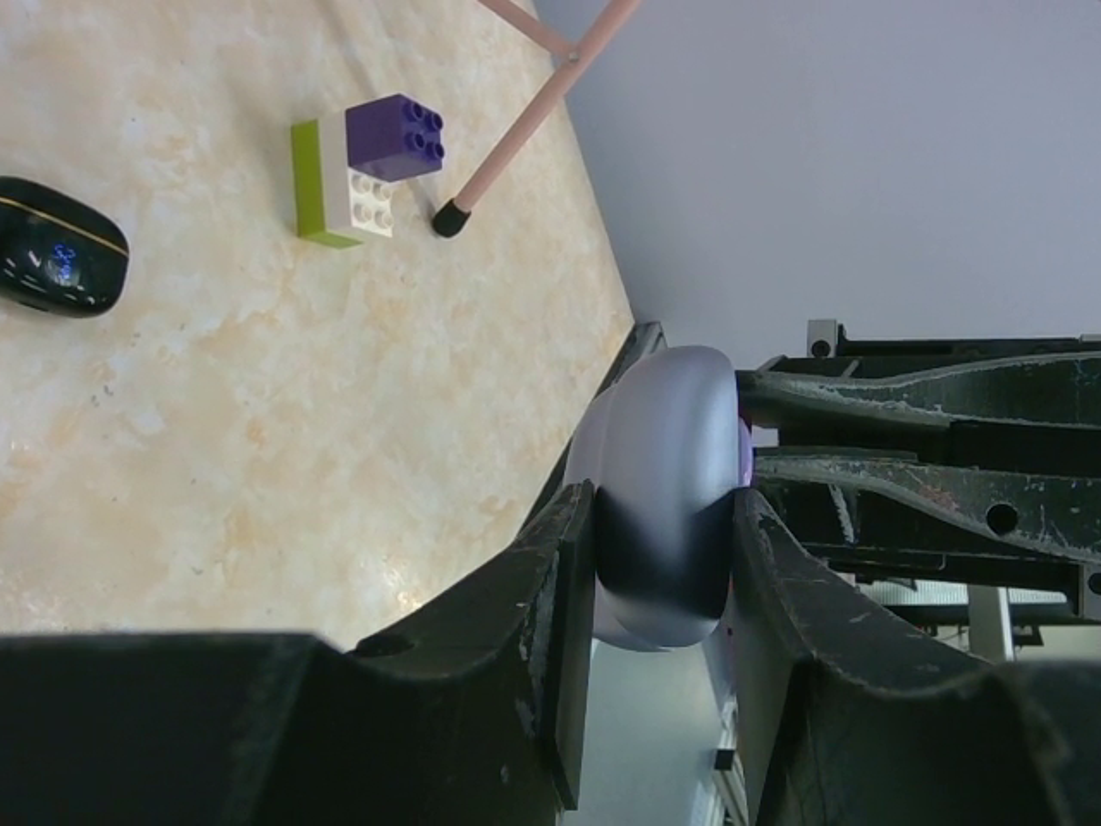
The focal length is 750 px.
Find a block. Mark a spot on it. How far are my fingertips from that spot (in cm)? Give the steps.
Where the fingertips would meet: at (658, 510), depth ≈ 14.9 cm
Block: at (396, 141), depth ≈ 38.9 cm
Forward = object depth - fingertip depth = 38.9 - 14.9 = 24.0 cm
Right of the fingertips ≈ -13.8 cm
Down from the fingertips ≈ -16.2 cm
Distance = √(forward² + right² + down²) = √(24.0² + (-13.8)² + (-16.2)²) = 32.1 cm
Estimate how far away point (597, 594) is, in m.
0.14
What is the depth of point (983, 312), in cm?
84.5
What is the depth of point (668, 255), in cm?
89.7
